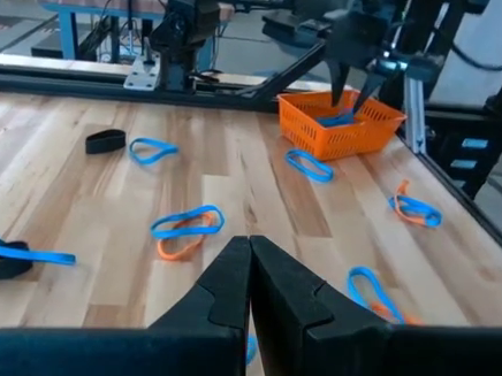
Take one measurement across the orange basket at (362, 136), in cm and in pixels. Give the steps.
Real size ≈ 16.6 cm
Edge pixels: (281, 129), (403, 120)
Size in the image = √((403 − 281)² + (129 − 120)²) = 122 px
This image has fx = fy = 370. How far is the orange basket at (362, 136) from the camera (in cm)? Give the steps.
Depth = focal length × real size ÷ size in the image = 370 × 16.6 ÷ 122 = 50.3 cm
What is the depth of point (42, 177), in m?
0.410
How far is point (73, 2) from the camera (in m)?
1.458
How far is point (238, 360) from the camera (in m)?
0.036
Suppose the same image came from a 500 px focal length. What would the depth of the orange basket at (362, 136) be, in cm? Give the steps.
Depth = focal length × real size ÷ size in the image = 500 × 16.6 ÷ 122 = 68.0 cm
